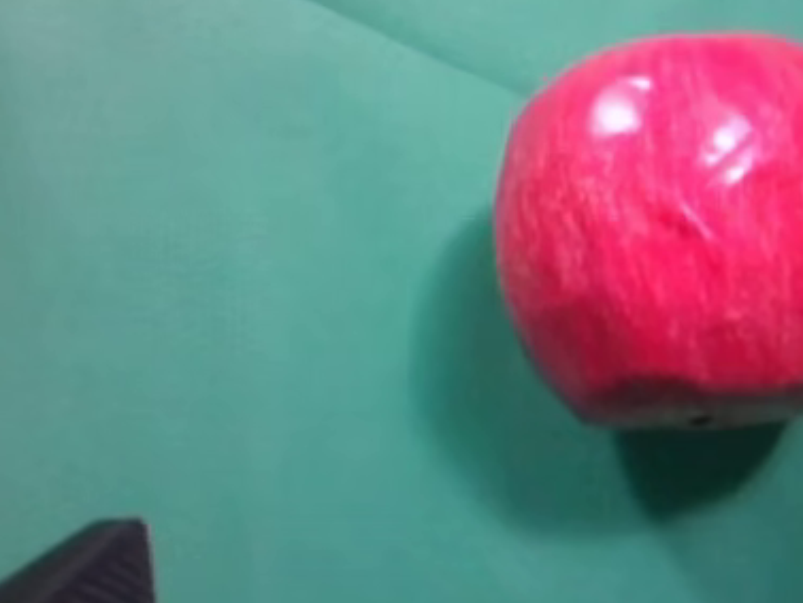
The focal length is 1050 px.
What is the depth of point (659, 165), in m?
0.17
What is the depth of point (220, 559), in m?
0.24
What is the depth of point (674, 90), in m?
0.17
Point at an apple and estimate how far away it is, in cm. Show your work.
Location: (699, 229)
Edge pixels: (692, 34), (700, 422)
Apparent size = √((700 - 692)² + (422 - 34)²) = 388 px
Real size ≈ 6.8 cm
Distance = focal length × real size / apparent size = 1050 × 6.8 / 388 = 18.4 cm
